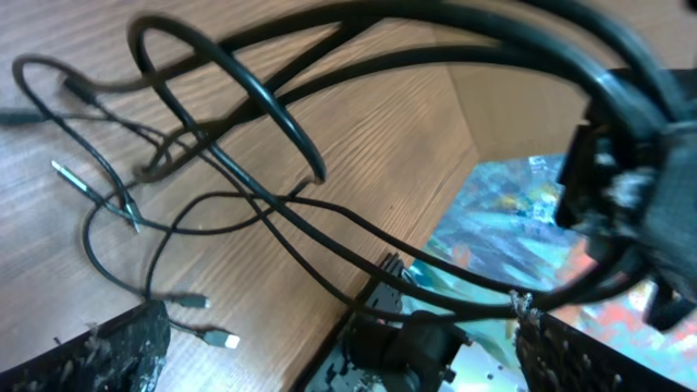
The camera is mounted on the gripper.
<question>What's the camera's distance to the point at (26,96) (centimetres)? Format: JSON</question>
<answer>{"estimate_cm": 27.8}</answer>
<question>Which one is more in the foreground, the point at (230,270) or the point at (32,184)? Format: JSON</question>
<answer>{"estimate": "point at (32,184)"}</answer>
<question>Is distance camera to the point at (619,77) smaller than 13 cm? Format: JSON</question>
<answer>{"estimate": true}</answer>
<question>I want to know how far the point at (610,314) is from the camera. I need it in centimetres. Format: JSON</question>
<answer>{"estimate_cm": 90.6}</answer>
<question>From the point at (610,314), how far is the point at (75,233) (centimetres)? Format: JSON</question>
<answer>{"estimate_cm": 112.5}</answer>
